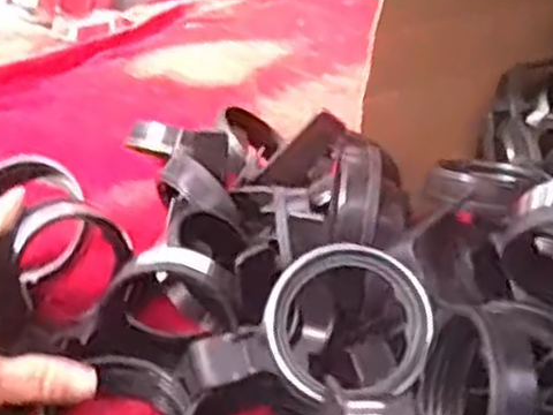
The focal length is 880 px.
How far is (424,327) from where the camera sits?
379mm

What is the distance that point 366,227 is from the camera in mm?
446

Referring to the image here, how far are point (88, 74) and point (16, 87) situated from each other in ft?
0.234

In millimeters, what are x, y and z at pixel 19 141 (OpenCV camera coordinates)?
(-195, -49, 666)

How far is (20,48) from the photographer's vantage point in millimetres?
813

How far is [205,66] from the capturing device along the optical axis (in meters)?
0.837

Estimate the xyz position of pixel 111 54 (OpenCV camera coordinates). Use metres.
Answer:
(-0.152, -0.137, 0.818)

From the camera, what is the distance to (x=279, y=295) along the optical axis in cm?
37.9

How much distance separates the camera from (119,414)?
1.407 feet

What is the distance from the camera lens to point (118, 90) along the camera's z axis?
768 mm

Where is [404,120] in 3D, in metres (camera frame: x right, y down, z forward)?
(0.082, -0.055, 0.583)

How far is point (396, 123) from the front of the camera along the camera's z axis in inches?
22.70

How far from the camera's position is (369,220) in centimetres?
44.6
